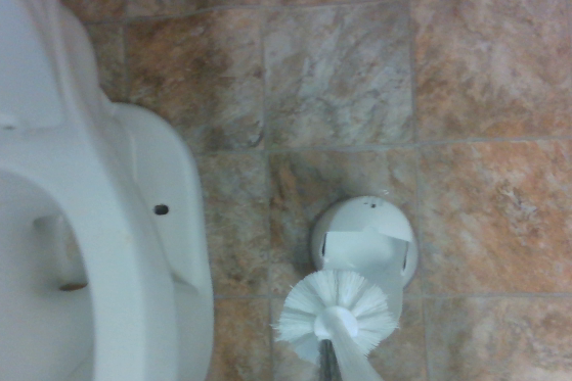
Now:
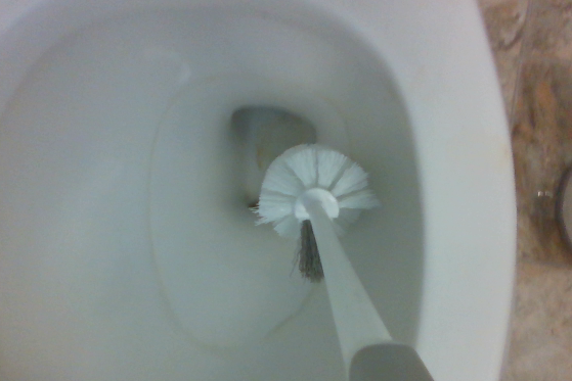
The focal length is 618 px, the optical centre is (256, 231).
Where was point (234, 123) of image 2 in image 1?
[38, 227]
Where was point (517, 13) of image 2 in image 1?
[257, 120]
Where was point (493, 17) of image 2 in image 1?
[240, 126]
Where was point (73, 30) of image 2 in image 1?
out of view
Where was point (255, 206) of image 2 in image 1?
[69, 289]
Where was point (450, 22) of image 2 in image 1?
[86, 165]
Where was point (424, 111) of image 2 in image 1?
[78, 220]
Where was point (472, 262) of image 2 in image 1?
[115, 307]
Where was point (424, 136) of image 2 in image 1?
[80, 234]
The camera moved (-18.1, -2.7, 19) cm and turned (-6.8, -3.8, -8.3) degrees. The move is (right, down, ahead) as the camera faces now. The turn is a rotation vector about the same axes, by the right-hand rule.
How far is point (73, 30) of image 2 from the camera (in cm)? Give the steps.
In image 1: out of view, so can't triangulate
Depth by eye ≈ 39.7 cm
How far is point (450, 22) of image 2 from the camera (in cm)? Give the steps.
In image 1: (86, 165)
Lens distortion: small
Corrected for the turn = (86, 165) rotated by (6.8, 3.8, 8.3) degrees = (143, 70)
Disparity in x = 143 - 450 = -307 px
Pixels from centre = 143 - 256 = -113 px
Depth = (focal length · move right - pixels from centre · move ahead) / disparity = (618 · (-18.1) - (-113) · 19) / (-307) = (-11185.8 - (-2147)) / (-307) = -9038.8 / (-307) = 29.4 cm
